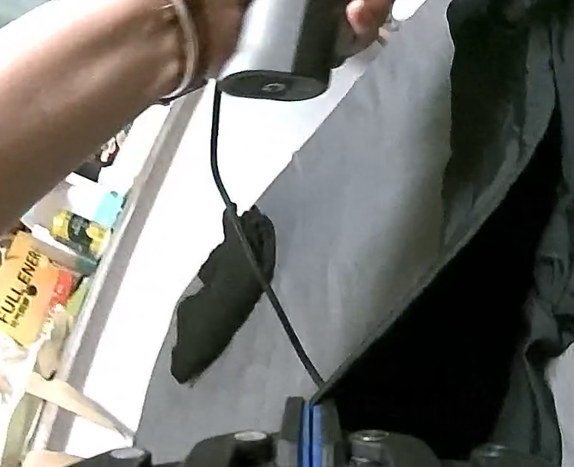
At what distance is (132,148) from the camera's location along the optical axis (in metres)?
1.163

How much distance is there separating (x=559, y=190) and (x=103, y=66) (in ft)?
0.634

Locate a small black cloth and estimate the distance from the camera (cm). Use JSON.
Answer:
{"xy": [226, 296], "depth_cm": 59.5}

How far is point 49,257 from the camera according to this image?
1203mm

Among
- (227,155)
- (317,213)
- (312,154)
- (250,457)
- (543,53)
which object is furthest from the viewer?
(227,155)

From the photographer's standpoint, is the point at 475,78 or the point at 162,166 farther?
the point at 162,166

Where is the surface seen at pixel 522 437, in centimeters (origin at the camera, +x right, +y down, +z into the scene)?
(9.0, 7.7, 19.3)

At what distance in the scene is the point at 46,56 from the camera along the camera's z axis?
6.97 inches

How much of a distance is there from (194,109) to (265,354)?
0.891 meters

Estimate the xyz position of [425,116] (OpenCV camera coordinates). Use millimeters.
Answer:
(100, -86, 400)

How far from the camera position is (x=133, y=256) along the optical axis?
1.004 m

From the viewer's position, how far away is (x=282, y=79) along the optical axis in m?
0.206

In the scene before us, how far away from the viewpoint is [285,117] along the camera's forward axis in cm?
141.1

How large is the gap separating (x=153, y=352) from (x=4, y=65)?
0.808m

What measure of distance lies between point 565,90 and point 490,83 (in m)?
0.069

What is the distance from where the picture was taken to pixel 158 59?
0.198m

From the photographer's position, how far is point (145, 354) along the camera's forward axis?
91.9 cm

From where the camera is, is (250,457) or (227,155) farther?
(227,155)
